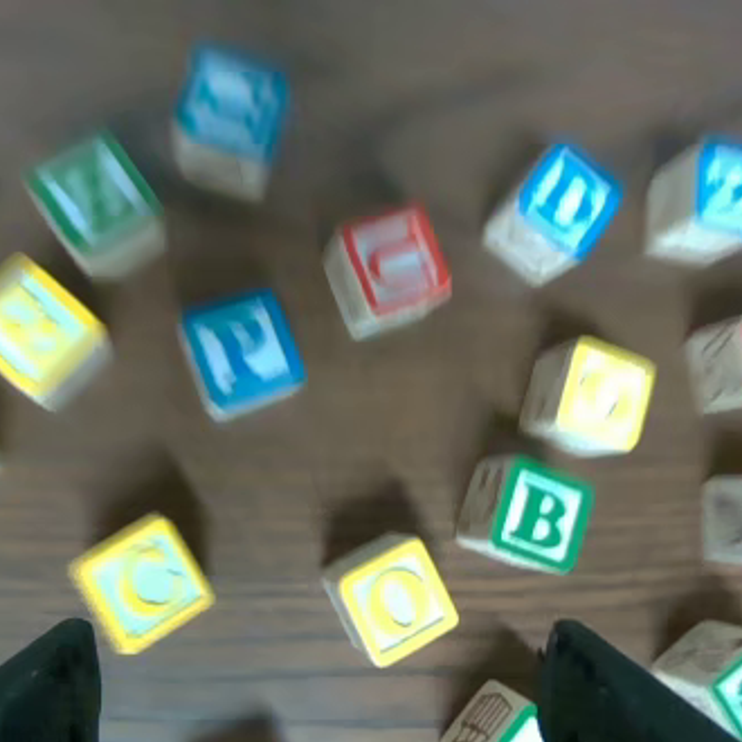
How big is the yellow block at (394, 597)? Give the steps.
Physical size ≈ 3.1 cm
Opposite edges: (374, 557), (419, 648)
Size in pixels = √((419 - 374)² + (648 - 557)²) = 102 px
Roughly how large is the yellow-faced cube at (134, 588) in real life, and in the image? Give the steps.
Physical size ≈ 3.1 cm
Opposite edges: (94, 613), (190, 554)
Size in pixels = √((190 - 94)² + (613 - 554)²) = 113 px
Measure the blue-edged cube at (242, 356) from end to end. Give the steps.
Physical size ≈ 3.4 cm
Opposite edges: (223, 302), (260, 406)
Size in pixels = √((260 - 223)² + (406 - 302)²) = 110 px
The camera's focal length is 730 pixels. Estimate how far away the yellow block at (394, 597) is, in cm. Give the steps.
Distance = focal length · physical size / size in pixels = 730 · 3.1 / 102 = 22.2 cm
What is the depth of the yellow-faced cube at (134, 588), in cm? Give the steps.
Distance = focal length · physical size / size in pixels = 730 · 3.1 / 113 = 20.0 cm
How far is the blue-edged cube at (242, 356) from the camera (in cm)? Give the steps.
Distance = focal length · physical size / size in pixels = 730 · 3.4 / 110 = 22.6 cm
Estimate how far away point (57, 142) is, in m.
0.254
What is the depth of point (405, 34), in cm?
28.7
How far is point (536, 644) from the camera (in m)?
0.262
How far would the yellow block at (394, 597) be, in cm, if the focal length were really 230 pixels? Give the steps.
Distance = focal length · physical size / size in pixels = 230 · 3.1 / 102 = 7.0 cm
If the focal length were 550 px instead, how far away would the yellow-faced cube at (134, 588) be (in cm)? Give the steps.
Distance = focal length · physical size / size in pixels = 550 · 3.1 / 113 = 15.1 cm
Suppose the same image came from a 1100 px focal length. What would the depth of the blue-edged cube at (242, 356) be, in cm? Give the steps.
Distance = focal length · physical size / size in pixels = 1100 · 3.4 / 110 = 34.0 cm
